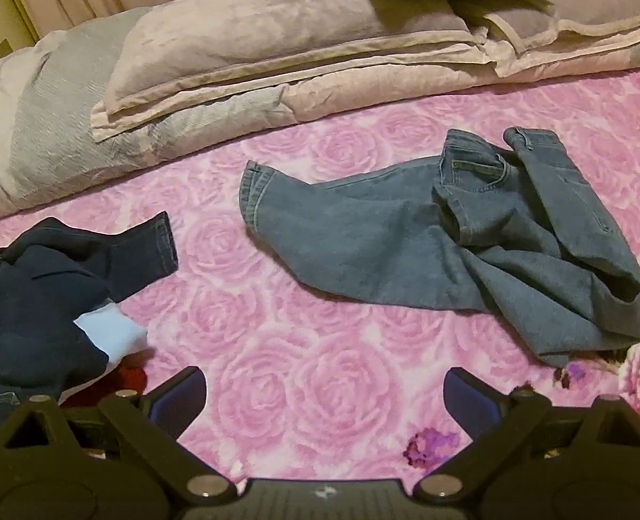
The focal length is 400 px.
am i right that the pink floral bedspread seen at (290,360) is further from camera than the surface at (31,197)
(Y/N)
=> N
